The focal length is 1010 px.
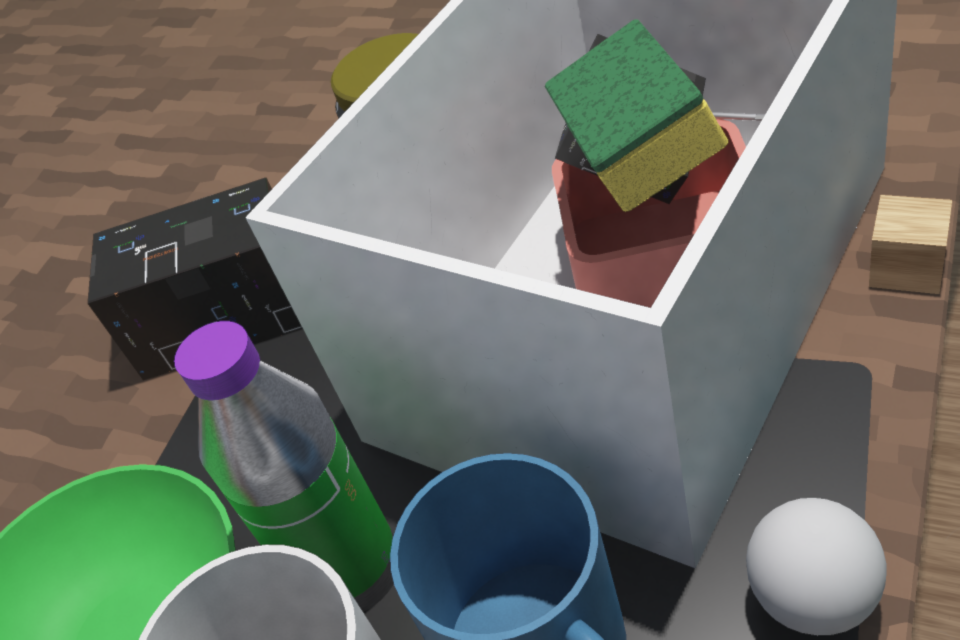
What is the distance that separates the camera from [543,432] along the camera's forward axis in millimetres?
455

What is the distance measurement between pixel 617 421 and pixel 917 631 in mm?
932

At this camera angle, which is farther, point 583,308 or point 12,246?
point 12,246

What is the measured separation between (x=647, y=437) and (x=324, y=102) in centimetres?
50.9

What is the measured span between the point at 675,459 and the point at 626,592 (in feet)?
0.307

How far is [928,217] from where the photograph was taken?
1.783 ft

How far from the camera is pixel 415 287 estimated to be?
1.380ft

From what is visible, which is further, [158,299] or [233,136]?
[233,136]

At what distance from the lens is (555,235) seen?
0.649 meters

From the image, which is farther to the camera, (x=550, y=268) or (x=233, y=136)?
(x=233, y=136)

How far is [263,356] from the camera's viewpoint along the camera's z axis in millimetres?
638

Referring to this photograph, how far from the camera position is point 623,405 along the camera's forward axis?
40.4cm

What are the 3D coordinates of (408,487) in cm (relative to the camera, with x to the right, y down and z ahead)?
(-3.8, 9.0, 54.4)

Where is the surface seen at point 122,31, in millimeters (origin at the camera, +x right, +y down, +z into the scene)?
(-352, -284, 998)

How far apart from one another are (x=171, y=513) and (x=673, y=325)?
307 mm

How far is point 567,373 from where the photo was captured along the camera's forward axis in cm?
40.8

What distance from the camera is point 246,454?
41.0cm

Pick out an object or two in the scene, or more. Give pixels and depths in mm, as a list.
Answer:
- block [909,243]: 534 mm
- box [186,278]: 599 mm
